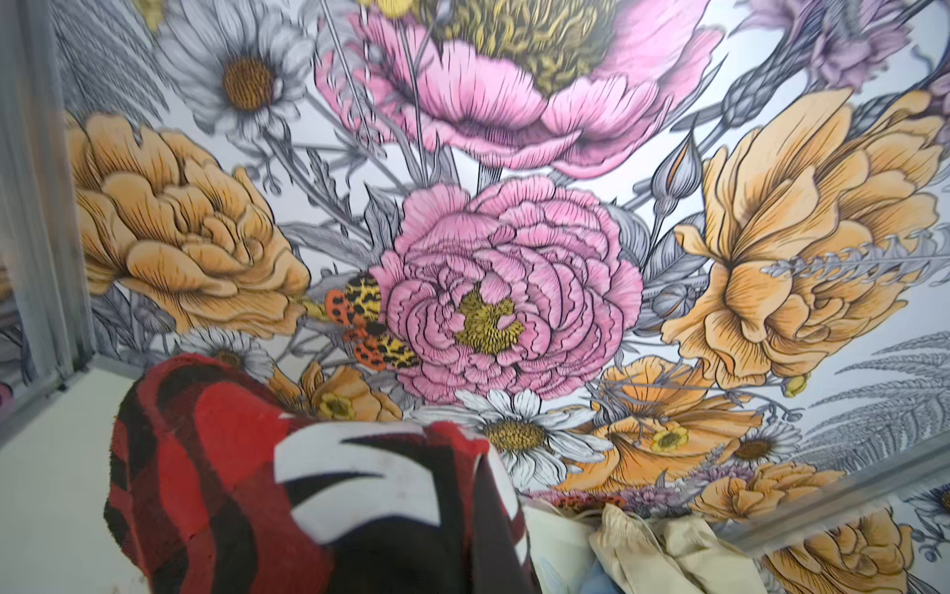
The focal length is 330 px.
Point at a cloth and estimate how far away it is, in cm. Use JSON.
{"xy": [638, 558], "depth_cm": 53.0}
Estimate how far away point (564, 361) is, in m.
0.464
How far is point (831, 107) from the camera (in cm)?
29.8
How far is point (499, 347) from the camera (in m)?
0.455
